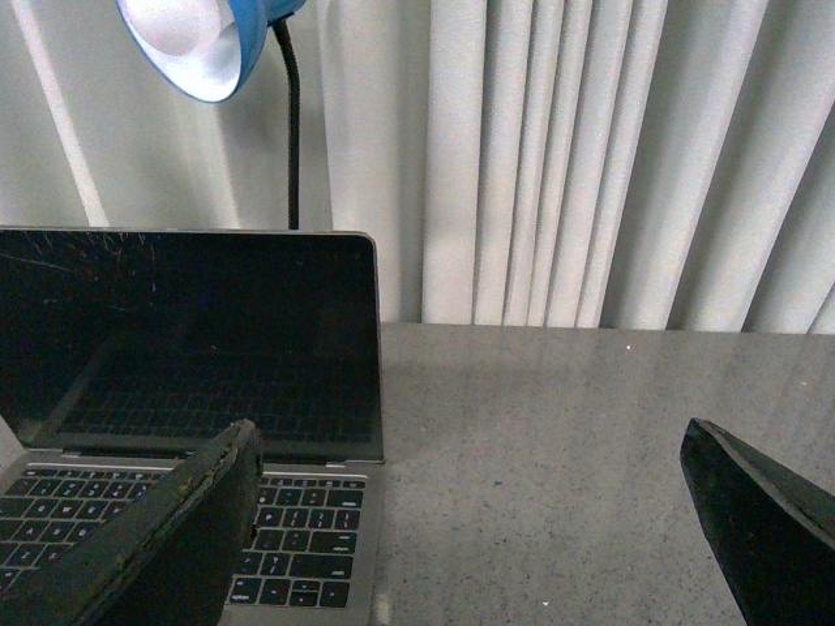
(1) how much left or right till im lined up with the blue desk lamp at (x=209, y=44)
Round it. Reply in plain English.
Solution: Maybe 15 cm to the left.
(2) The blue desk lamp at (x=209, y=44) — how far ahead of the fingertips along the approach axis? Round it. Reply in plain English.
Solution: 32 cm.
(3) Which way, up or down in its own camera frame, should the end effector shift to point directly at the blue desk lamp at (x=209, y=44)? Reply in plain English.
Solution: Up in the wrist-cam view.
